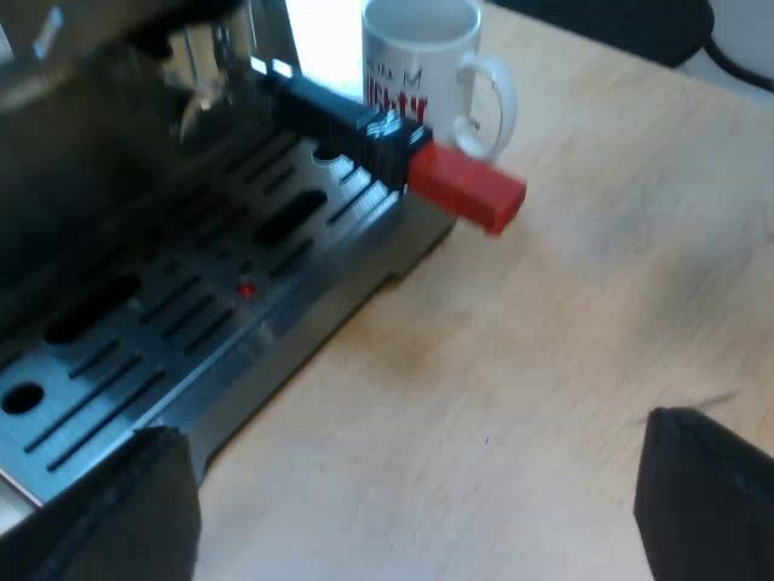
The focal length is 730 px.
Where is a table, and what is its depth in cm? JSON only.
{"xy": [544, 351], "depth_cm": 43.3}
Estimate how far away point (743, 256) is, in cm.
48.6
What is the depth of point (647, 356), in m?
0.433
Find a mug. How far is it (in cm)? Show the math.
Location: (423, 73)
Endpoints: (363, 79), (512, 79)
Span in the image = 512 - 363 = 149 px
Real span ≈ 10.4 cm
Depth = focal length × real span / span in the image = 730 × 10.4 / 149 = 51.0 cm
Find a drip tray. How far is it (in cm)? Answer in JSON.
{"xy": [145, 351], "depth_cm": 35.8}
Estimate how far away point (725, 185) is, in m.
0.530
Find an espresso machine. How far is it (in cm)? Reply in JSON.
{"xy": [85, 157], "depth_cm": 37.9}
